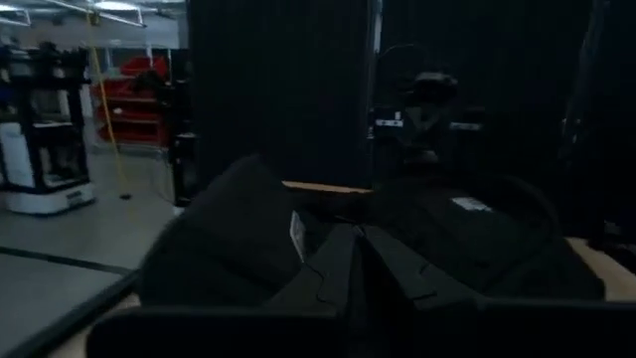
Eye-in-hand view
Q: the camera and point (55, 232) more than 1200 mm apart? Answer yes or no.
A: Yes
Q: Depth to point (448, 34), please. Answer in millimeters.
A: 1108 mm
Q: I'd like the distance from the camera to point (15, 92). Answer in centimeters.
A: 255.4 cm
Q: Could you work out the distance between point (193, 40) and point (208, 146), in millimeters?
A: 480 mm
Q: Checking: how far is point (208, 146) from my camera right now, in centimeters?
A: 154.4 cm
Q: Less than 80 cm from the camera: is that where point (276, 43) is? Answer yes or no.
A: No
